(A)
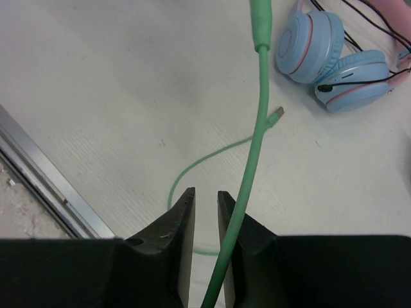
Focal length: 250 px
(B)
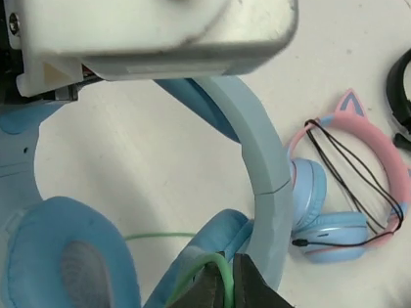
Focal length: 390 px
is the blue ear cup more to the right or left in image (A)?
right
